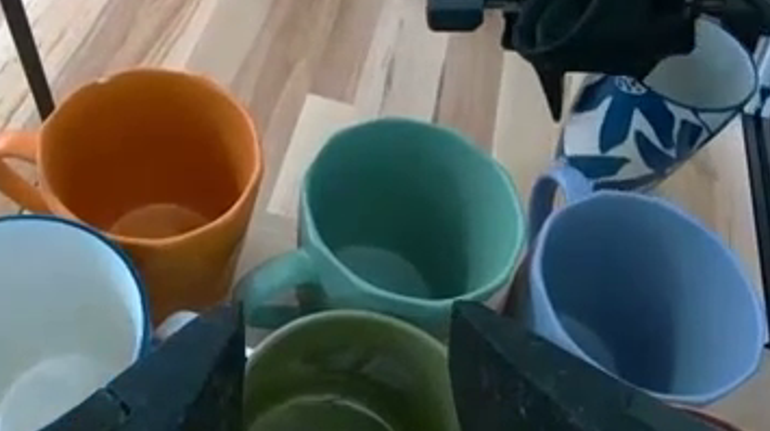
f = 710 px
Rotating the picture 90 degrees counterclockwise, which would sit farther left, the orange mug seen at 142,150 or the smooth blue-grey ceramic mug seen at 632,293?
The orange mug
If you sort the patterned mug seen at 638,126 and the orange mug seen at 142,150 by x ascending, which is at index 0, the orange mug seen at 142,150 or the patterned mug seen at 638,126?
The orange mug
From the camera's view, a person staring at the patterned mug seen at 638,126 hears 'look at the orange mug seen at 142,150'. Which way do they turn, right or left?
Left
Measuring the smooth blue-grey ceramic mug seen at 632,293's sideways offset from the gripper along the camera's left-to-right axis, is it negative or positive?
Positive
